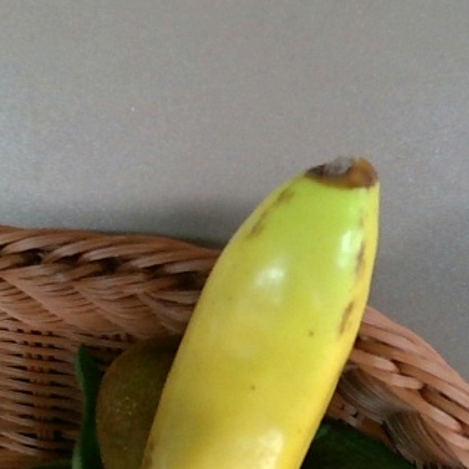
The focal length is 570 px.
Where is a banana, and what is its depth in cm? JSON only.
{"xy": [266, 345], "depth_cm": 12.8}
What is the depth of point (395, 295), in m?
0.216
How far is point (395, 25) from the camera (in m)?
0.202
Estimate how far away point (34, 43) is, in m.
0.223
